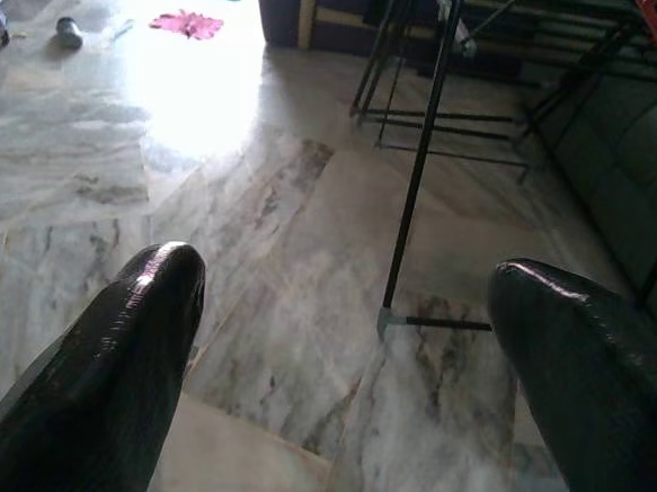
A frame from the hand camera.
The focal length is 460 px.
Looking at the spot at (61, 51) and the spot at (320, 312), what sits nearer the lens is the spot at (320, 312).
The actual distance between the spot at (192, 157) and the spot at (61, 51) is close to 68 cm.
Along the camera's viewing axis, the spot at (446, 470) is 79 cm out.
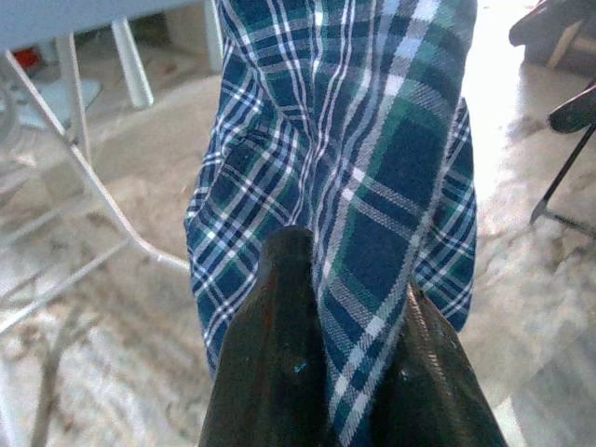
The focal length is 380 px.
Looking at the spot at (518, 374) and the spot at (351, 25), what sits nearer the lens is the spot at (351, 25).
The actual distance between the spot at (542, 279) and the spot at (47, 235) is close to 133 cm.
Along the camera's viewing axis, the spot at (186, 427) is 74 cm out.
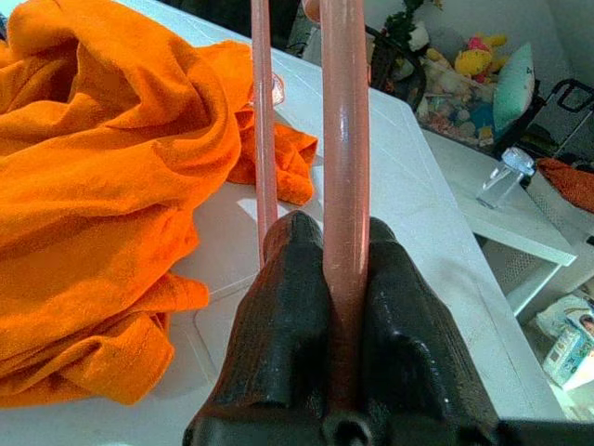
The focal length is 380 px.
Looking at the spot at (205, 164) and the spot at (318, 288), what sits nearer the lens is the spot at (318, 288).
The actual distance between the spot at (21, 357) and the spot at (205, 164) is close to 9 cm.
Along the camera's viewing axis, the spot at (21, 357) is 12 cm out.
